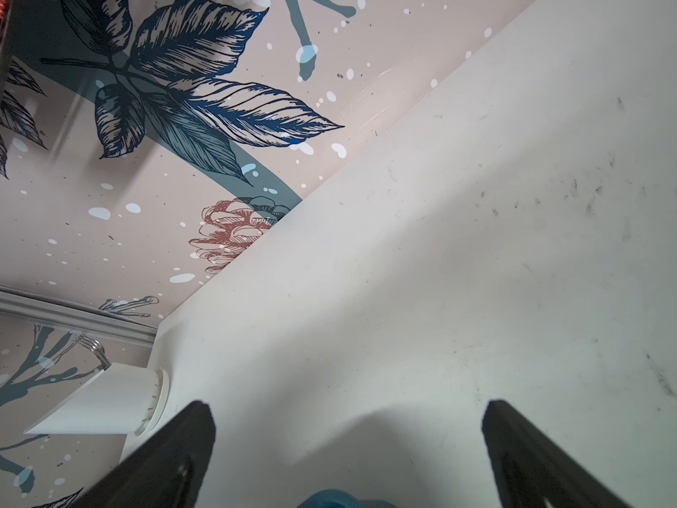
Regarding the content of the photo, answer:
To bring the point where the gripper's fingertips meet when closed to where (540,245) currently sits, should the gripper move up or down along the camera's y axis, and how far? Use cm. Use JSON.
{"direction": "up", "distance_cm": 5.6}

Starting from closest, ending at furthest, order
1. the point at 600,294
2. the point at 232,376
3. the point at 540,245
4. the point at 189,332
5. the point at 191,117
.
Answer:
the point at 600,294
the point at 540,245
the point at 191,117
the point at 232,376
the point at 189,332

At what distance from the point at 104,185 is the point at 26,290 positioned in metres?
0.393

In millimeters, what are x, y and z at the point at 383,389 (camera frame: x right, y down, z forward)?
(44, 119, 269)

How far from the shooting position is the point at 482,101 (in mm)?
321

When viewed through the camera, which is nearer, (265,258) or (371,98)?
(371,98)

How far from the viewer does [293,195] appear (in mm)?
523

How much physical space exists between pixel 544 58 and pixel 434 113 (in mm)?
120

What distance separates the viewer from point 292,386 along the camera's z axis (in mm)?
353

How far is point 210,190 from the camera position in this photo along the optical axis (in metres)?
0.512

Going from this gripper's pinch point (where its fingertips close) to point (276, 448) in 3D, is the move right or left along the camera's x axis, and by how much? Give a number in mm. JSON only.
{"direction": "left", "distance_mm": 73}

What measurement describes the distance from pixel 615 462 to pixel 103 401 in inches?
26.60

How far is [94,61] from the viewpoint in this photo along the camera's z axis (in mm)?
364

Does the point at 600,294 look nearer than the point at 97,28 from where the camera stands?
Yes

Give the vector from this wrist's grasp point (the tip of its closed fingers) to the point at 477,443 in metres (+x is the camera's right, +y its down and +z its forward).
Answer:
(0.097, 0.078, 0.108)

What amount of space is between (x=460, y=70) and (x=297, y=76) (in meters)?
0.219

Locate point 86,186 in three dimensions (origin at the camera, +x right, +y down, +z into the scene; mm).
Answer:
(-424, -107, 488)

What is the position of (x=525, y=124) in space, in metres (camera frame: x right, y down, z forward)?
(0.185, -0.119, 0.274)

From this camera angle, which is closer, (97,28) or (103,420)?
(97,28)

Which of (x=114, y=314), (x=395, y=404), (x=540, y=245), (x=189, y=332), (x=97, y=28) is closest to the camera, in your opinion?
(x=540, y=245)

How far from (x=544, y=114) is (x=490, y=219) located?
0.356ft

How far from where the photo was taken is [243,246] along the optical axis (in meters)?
0.609

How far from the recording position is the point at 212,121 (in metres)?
0.429

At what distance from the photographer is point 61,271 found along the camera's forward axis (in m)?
0.625

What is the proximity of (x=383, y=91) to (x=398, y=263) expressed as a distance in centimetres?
24.7

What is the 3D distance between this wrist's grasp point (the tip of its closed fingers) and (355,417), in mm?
207

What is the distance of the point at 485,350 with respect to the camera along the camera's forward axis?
0.731ft
